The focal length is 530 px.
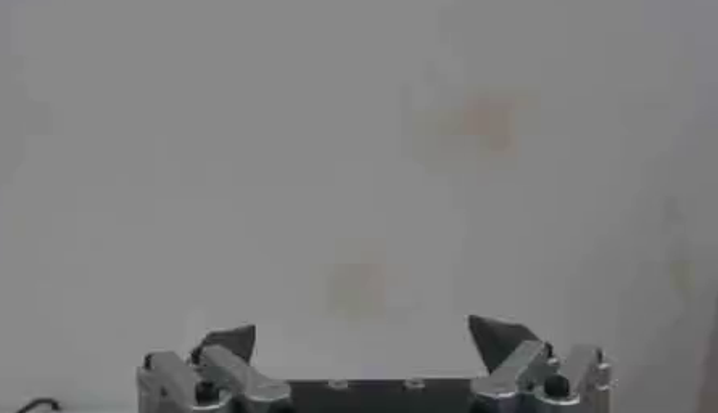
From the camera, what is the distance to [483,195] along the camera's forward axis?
601 millimetres

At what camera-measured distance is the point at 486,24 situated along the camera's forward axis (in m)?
0.57

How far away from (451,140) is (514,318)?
222 millimetres

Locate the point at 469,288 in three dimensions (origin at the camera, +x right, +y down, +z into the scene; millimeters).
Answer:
(127, 95, 615)

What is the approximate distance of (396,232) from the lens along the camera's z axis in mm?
605

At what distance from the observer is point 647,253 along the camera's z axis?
61.5 centimetres

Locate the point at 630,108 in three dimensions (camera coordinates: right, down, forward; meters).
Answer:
(0.301, -0.109, 0.592)

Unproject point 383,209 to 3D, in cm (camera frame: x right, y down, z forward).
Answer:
(2.8, 0.4, 60.1)

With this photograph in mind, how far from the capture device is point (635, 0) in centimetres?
57.6

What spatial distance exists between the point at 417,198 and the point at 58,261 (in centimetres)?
42.5

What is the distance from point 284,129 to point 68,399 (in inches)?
16.52

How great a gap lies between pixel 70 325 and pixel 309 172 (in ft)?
1.12

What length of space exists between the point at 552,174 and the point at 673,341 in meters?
0.25

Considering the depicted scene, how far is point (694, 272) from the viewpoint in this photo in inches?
24.42

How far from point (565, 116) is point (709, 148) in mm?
169

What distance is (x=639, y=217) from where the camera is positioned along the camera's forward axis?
2.000 feet

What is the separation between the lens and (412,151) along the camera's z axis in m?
0.59

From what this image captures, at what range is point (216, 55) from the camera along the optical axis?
572mm
